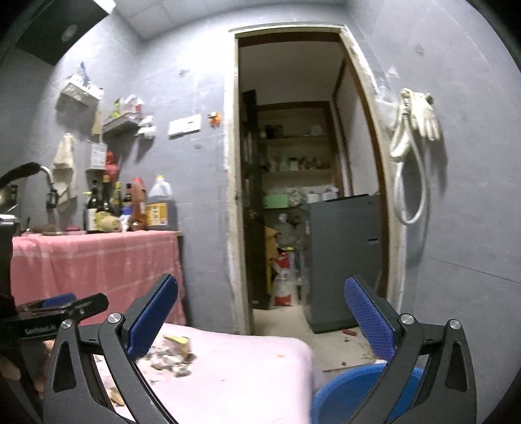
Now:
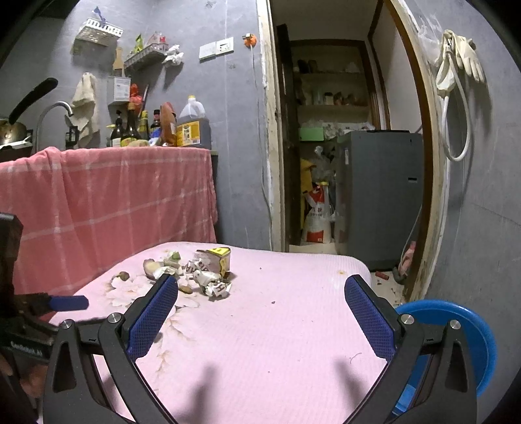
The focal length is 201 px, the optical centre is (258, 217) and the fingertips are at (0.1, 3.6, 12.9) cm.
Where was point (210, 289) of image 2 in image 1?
[175, 369]
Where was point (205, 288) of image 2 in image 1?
[171, 367]
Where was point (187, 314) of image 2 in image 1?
[158, 386]
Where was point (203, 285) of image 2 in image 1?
[169, 365]
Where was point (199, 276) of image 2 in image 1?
[166, 359]
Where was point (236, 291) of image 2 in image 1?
[196, 370]
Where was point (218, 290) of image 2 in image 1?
[182, 370]
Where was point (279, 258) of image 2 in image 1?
[232, 341]
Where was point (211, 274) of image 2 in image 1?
[175, 357]
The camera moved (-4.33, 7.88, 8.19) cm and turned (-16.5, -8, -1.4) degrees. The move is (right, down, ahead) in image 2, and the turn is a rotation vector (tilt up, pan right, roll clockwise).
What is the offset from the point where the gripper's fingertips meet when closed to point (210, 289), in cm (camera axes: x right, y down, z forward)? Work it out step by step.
Same point in image 1: (175, 369)
Lens distortion: too large to triangulate
Depth ≈ 24.9 cm
Right of the camera ≈ -6.3 cm
Down from the camera ≈ 9.5 cm
From the fingertips = (right, down, depth) − fingertips = (-6.3, 9.5, 24.9) − (0.1, 3.6, 12.9) = (-6.4, 5.9, 12.0) cm
Between the fingers? no
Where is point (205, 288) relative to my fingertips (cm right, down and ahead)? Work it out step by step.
Same point in image 1: (171, 367)
Lens distortion: too large to triangulate
Depth ≈ 26.5 cm
Right of the camera ≈ -7.5 cm
Down from the camera ≈ 10.0 cm
From the fingertips = (right, down, depth) − fingertips = (-7.5, 10.0, 26.5) − (0.1, 3.6, 12.9) = (-7.6, 6.4, 13.6) cm
Between the fingers? no
